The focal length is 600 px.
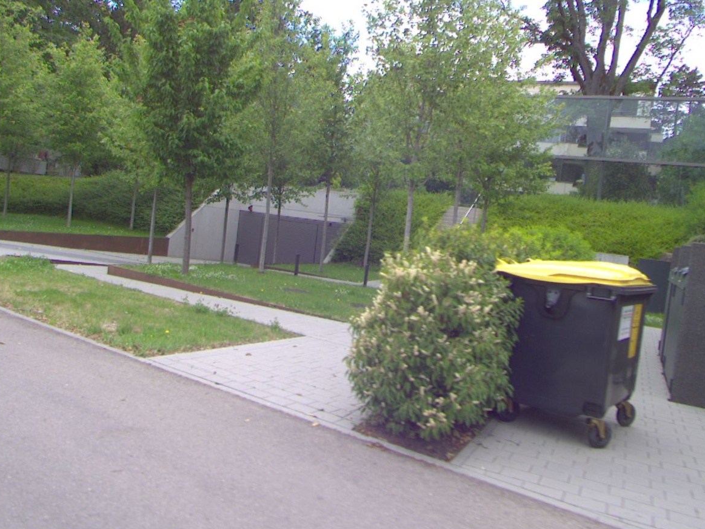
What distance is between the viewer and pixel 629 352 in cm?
461

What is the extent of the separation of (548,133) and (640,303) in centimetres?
1128

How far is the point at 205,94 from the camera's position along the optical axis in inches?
427

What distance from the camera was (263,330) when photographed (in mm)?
7672

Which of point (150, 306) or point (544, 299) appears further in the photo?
point (150, 306)

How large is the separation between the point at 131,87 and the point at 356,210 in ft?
39.7

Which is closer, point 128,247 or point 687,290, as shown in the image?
point 687,290

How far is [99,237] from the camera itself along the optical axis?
2107 centimetres

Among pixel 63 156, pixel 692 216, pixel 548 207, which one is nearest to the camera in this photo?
pixel 692 216

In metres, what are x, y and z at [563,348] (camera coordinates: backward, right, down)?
(-4.52, 1.59, 0.61)

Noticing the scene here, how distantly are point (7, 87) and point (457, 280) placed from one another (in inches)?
752

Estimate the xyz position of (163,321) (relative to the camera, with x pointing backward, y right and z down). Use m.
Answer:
(-7.58, -2.38, 0.69)

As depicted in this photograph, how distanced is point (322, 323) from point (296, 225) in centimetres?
1832

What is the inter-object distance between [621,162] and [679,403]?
676 inches

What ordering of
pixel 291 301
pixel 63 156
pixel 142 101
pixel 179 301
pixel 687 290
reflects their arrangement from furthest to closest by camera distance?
pixel 63 156 → pixel 142 101 → pixel 291 301 → pixel 179 301 → pixel 687 290

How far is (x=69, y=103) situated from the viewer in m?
20.6

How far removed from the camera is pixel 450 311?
388cm

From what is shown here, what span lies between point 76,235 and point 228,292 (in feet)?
40.0

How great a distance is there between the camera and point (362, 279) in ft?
55.4

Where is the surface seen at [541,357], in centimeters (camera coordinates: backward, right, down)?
(-463, 146, 69)

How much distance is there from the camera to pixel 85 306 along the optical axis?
7.94 metres

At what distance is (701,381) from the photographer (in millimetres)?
6233

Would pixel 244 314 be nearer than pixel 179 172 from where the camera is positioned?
Yes
